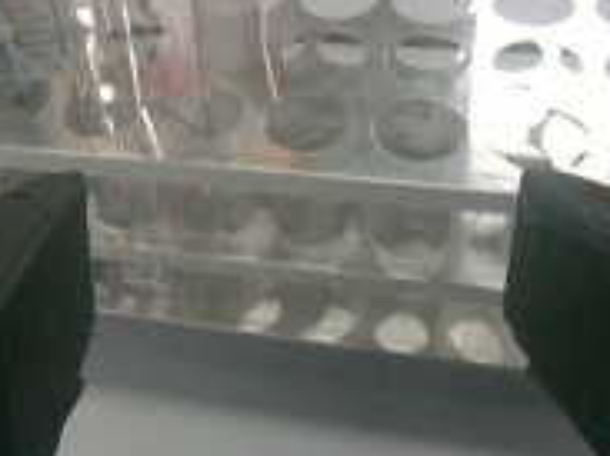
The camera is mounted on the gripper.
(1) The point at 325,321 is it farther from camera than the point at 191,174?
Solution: yes
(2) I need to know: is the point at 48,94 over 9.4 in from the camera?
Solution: no
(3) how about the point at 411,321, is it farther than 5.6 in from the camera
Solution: yes
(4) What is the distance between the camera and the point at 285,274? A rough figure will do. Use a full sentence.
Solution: Along the camera's viewing axis, the point at 285,274 is 7 in out.
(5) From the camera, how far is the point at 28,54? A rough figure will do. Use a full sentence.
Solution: The distance between the camera and the point at 28,54 comes out to 7 in.
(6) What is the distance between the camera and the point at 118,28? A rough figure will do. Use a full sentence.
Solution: The distance between the lens and the point at 118,28 is 7 in.
